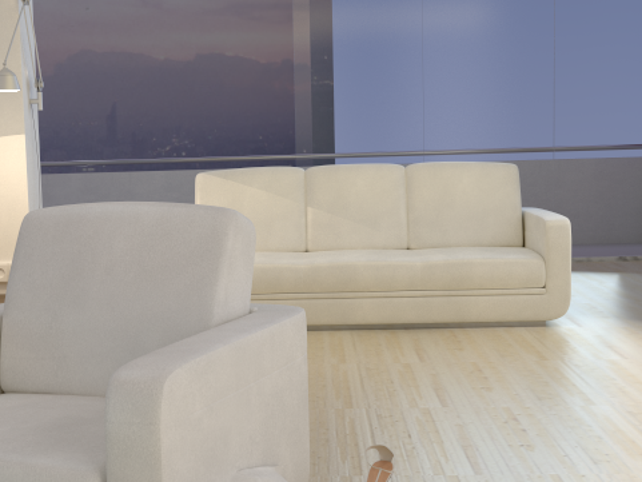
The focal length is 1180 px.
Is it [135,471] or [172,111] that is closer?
[135,471]

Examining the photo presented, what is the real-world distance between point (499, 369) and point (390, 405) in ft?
2.76

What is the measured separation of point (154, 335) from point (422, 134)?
6676mm

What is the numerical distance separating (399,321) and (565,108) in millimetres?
3688

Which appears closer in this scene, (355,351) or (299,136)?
(355,351)

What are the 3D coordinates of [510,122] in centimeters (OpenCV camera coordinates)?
(145, -91, 934)

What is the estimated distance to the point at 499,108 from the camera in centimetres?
933

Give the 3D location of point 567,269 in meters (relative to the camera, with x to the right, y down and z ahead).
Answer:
(1.27, 0.15, 6.25)

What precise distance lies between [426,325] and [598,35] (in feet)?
12.9

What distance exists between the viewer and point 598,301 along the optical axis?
721 cm

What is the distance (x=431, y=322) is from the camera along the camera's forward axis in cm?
627

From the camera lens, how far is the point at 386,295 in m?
6.25

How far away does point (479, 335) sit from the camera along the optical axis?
6.03m

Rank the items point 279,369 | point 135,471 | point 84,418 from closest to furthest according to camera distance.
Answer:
1. point 135,471
2. point 84,418
3. point 279,369

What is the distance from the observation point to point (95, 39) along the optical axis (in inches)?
556

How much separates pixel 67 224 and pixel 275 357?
683 millimetres

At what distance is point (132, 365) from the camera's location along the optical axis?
2324 millimetres

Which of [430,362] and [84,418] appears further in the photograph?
[430,362]

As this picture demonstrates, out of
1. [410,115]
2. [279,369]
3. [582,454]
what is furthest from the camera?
[410,115]

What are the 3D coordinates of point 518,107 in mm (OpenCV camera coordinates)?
(1514, -1025, 9331)

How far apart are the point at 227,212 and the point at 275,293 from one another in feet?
11.0

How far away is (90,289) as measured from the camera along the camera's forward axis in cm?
294

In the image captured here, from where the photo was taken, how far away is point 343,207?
22.3ft
